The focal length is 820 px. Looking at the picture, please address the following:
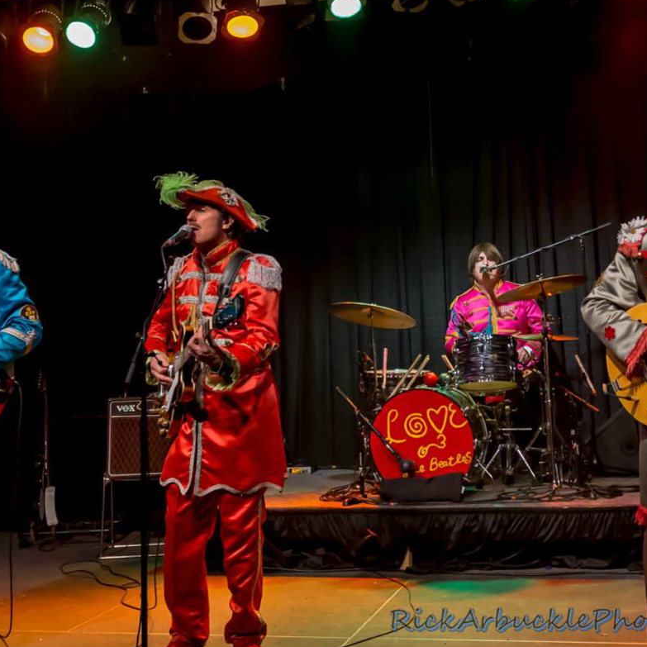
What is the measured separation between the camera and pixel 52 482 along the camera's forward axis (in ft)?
26.8

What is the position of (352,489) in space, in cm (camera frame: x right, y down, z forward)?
(23, 131, 651)

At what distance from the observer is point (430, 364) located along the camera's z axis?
8684mm

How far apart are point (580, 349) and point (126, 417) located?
14.5 ft

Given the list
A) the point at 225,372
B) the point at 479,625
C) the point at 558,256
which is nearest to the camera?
the point at 225,372

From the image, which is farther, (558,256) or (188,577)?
(558,256)

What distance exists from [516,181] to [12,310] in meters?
5.87

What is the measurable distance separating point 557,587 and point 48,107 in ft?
19.5

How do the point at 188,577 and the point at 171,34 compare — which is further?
the point at 171,34

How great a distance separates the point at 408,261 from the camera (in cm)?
872

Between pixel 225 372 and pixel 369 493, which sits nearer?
pixel 225 372

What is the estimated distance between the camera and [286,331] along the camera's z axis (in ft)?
29.6

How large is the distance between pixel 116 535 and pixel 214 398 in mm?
4691

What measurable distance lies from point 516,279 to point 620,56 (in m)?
2.34

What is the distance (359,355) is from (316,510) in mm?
2426

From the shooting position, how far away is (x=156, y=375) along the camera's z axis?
3.54 metres

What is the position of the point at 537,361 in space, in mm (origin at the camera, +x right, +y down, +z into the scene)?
(1852, 327, 7115)

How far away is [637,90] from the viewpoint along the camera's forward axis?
790 cm

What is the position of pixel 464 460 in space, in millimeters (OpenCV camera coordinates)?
(995, 965, 5821)

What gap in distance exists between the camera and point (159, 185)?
176 inches

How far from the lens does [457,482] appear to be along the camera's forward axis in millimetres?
5764

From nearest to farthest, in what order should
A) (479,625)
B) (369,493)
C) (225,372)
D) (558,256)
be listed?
(225,372) → (479,625) → (369,493) → (558,256)

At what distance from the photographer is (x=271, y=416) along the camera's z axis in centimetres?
366
